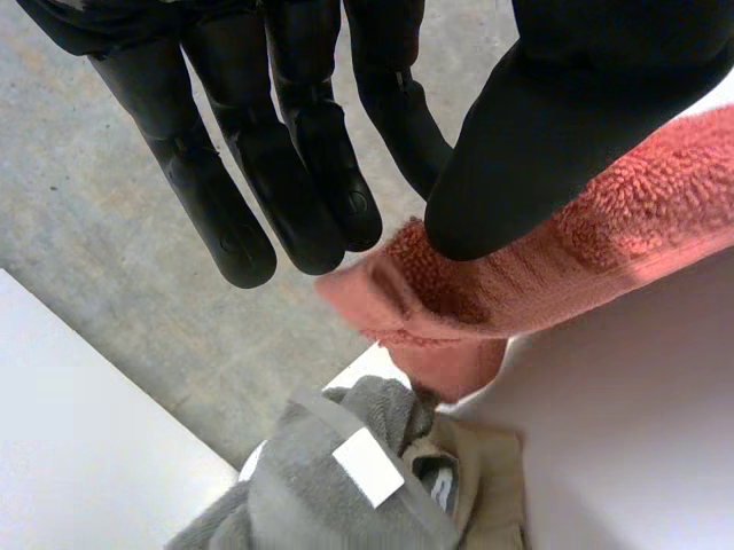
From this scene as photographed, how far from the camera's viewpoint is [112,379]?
0.628m

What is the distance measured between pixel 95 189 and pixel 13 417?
0.298m

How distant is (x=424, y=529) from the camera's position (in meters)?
0.300

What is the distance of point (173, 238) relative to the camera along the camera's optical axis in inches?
25.06

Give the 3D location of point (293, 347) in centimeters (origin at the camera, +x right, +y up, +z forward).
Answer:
(-11.7, -10.7, 70.2)

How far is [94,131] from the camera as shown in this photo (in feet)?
1.937

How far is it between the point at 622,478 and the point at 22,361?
0.625m

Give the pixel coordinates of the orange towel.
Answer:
[551,275]

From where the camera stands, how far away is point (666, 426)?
292 mm

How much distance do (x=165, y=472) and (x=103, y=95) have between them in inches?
19.92

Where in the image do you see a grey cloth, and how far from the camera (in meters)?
[344, 480], 0.305 meters

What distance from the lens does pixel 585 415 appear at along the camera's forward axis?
0.338 metres

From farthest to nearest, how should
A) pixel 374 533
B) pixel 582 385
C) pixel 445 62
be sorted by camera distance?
1. pixel 445 62
2. pixel 582 385
3. pixel 374 533

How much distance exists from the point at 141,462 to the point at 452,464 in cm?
43.6

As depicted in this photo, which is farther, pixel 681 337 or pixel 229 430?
pixel 229 430

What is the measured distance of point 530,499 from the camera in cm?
31.4

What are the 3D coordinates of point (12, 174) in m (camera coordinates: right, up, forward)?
(-0.465, 0.136, 0.582)

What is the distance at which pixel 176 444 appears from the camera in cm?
64.6

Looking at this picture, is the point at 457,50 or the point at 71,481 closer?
the point at 71,481
